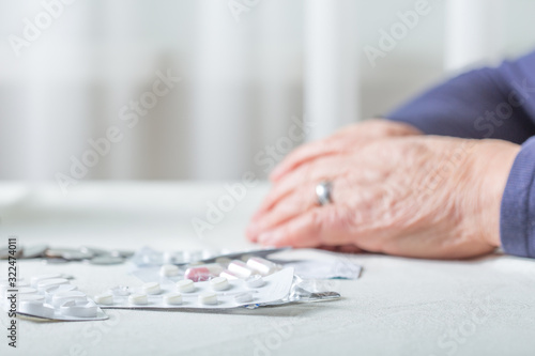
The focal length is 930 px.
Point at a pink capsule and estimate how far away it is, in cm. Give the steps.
Position in the image: (203, 272)
Edge pixels: (184, 276), (222, 268)
Size in the image = √((222 - 184)² + (276 - 268)²) = 39 px
Physical size ≈ 2.0 cm
Distance = focal length · physical size / size in the image = 930 · 2.0 / 39 = 47.7 cm
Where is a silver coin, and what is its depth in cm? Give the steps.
Position in the image: (106, 260)
Edge pixels: (89, 260), (123, 260)
Size in the image = 123 - 89 = 34 px
Physical size ≈ 2.0 cm
Distance = focal length · physical size / size in the image = 930 · 2.0 / 34 = 54.7 cm
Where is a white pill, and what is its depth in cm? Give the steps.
Position in the image: (79, 309)
Edge pixels: (60, 308), (97, 310)
Size in the image = √((97 - 60)² + (310 - 308)²) = 37 px
Physical size ≈ 1.6 cm
Distance = focal length · physical size / size in the image = 930 · 1.6 / 37 = 40.2 cm
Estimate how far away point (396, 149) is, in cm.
59.0
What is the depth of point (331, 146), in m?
0.64
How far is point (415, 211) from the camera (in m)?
0.56
